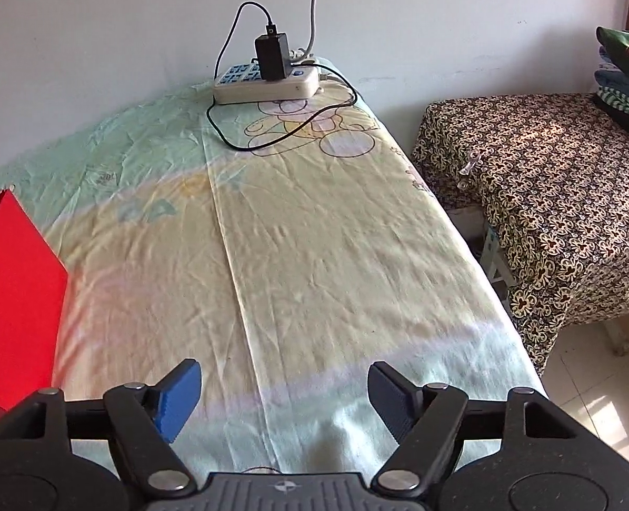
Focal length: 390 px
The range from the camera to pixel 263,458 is 0.230 meters.
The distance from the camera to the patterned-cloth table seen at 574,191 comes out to 0.546 meters.
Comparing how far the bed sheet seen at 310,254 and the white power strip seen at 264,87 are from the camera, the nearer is the bed sheet.
